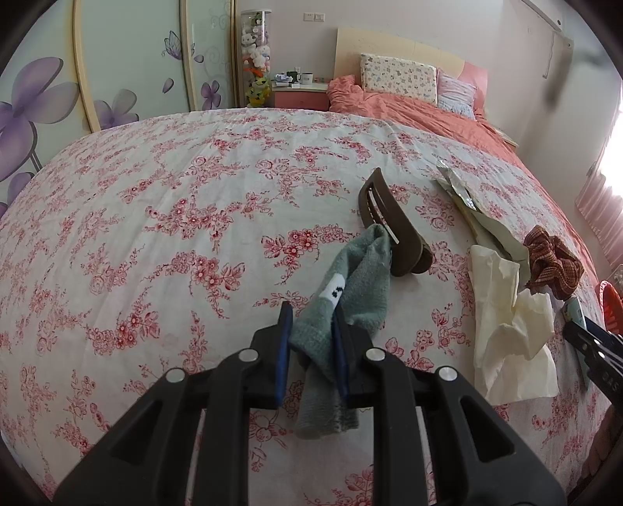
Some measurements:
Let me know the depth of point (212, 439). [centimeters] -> 4.2 centimetres
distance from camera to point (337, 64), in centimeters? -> 150.1 centimetres
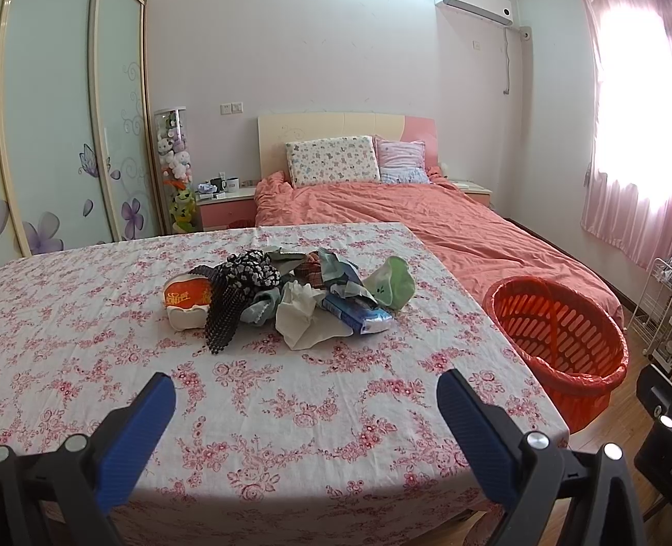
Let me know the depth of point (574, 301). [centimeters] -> 47.2 centimetres
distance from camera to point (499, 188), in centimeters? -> 294.9 centimetres
